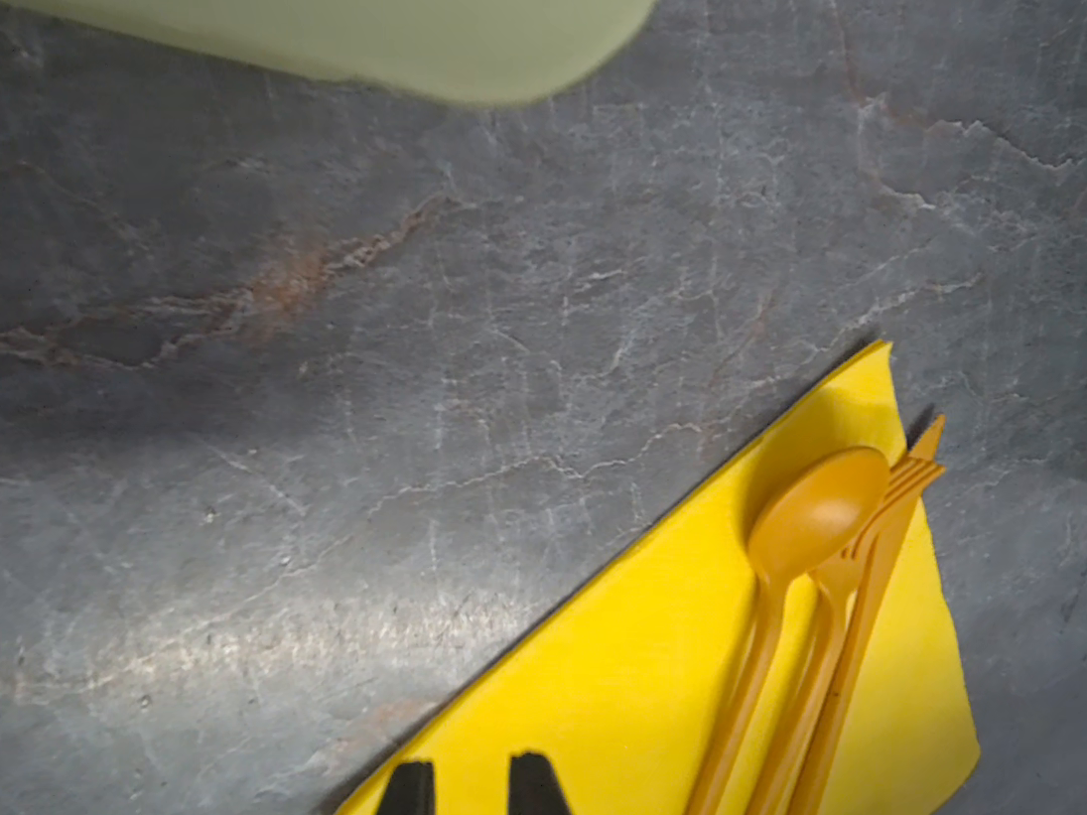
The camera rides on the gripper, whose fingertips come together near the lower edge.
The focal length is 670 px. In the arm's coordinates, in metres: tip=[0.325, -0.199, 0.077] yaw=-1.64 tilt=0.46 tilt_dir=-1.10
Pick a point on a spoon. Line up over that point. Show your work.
Spoon: at (820, 509)
Spot straight below the gripper: (339, 595)
Offset right in the image ~ 0.130 m
Offset up in the image ~ 0.006 m
Image right, in the arm's axes = (cos(yaw), sin(yaw)) = (cos(-1.64), sin(-1.64)) = (-0.069, -0.998)
Image up, in the arm's axes = (-sin(yaw), cos(yaw)) = (0.998, -0.069)
Move = offset right * image right + offset up * image up = 0.130 * (-0.069, -0.998) + 0.006 * (0.998, -0.069) = (-0.003, -0.130) m
Target = tip + move = (0.325, -0.199) + (-0.003, -0.130) = (0.322, -0.329) m
Distance to move = sqrt((-0.003)**2 + (-0.130)**2) = 0.130 m
Lined up already (within 0.02 m)? 0.130 >= 0.02, so no
